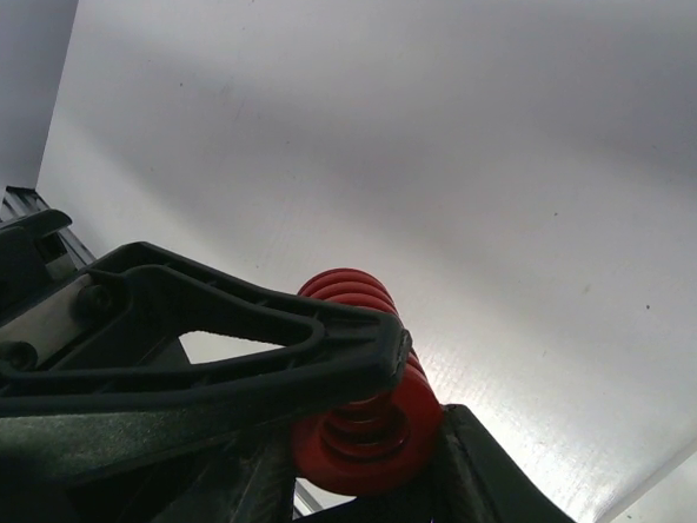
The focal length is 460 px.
[request] In this picture, how far from the camera is point column 406, row 108? Answer in a sentence.
[reply] It's 26.9cm away.
[request] In this picture, how far from the camera is point column 266, row 277? Answer in a sentence.
[reply] It's 32.9cm away.
[request] In this picture, how far from the camera is point column 495, row 13? Answer in a sentence.
[reply] It's 24.1cm away.
